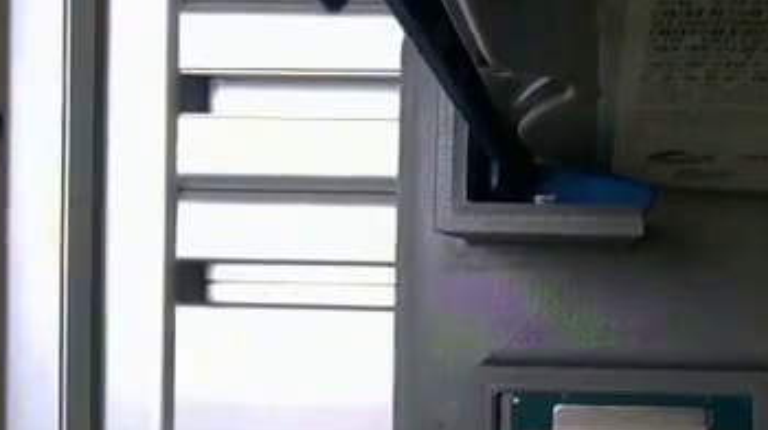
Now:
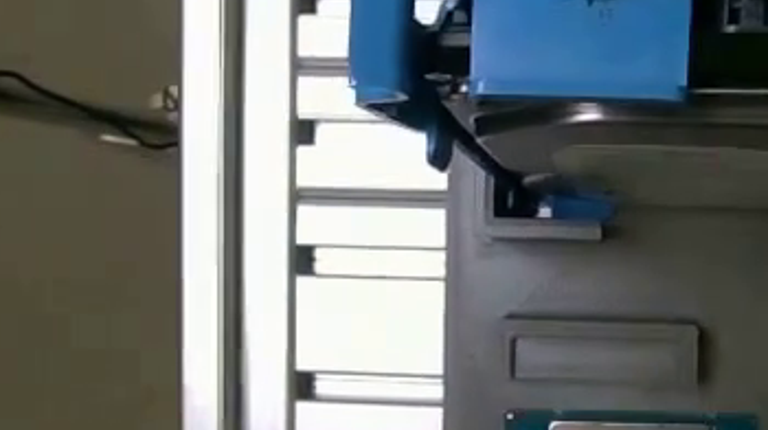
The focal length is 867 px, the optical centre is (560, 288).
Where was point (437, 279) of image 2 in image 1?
[383, 305]
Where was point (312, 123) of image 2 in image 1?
[206, 81]
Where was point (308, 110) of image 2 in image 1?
[198, 64]
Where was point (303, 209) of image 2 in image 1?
[188, 206]
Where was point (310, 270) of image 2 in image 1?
[201, 297]
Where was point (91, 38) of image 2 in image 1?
hidden
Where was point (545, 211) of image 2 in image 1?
[548, 198]
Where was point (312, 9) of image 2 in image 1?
out of view
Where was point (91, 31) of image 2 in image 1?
hidden
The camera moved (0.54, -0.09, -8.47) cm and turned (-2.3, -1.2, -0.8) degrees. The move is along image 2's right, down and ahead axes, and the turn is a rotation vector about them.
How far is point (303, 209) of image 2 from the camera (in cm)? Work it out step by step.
Same point in image 1: (188, 206)
Lens distortion: small
Corrected for the turn = (188, 206) rotated by (2.3, 1.2, 0.8) degrees = (209, 167)
Shift in x = 209 - 303 = -94 px
Pixels from centre = 209 - 560 = -351 px
Depth = (focal length * move right - pixels from centre * move ahead) / shift = (867 * 0.54 - (-351) * (-8.47)) / (-94) = (468.18 - 2972.97) / (-94) = -2504.79 / (-94) = 26.6 cm
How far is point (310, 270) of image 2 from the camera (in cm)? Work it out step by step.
Same point in image 1: (201, 297)
Lens distortion: small
Corrected for the turn = (201, 297) rotated by (2.3, 1.2, 0.8) degrees = (222, 257)
Shift in x = 222 - 310 = -88 px
Pixels from centre = 222 - 560 = -338 px
Depth = (focal length * move right - pixels from centre * move ahead) / shift = (867 * 0.54 - (-338) * (-8.47)) / (-88) = (468.18 - 2862.86) / (-88) = -2394.68 / (-88) = 27.2 cm
